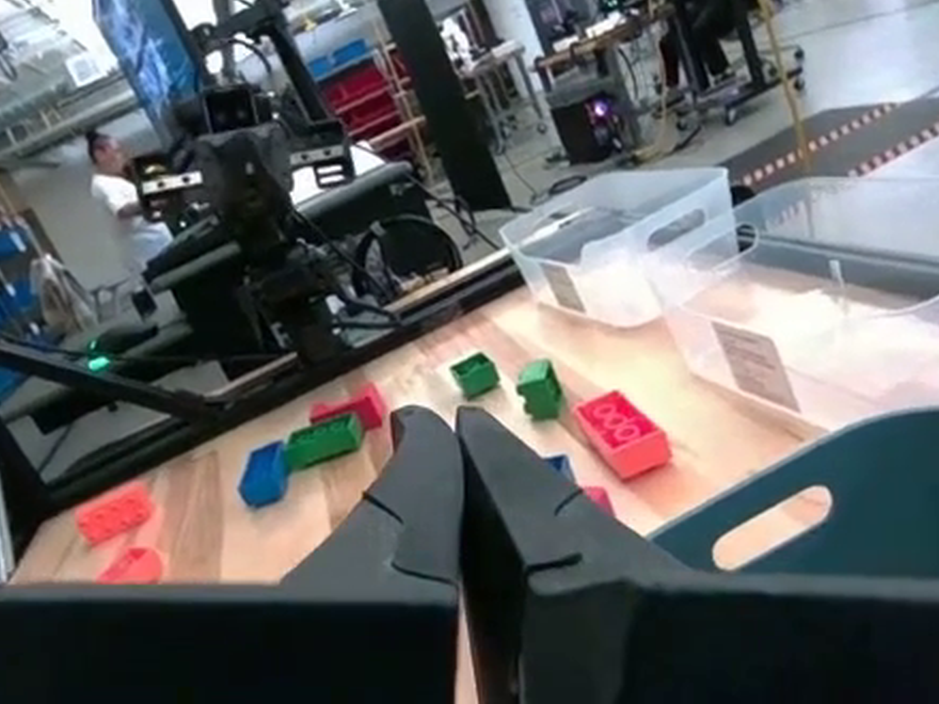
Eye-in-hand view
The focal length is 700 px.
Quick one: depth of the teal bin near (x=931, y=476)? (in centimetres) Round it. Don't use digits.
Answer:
Twenty-three centimetres.
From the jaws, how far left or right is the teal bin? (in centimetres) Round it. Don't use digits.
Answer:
Right eighteen centimetres.
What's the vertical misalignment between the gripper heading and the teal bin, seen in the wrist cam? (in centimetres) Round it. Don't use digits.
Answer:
Down seven centimetres.
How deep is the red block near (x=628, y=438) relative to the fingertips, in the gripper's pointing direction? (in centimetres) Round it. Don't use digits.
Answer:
Twenty-five centimetres.
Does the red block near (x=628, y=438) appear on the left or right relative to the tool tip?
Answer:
Right.
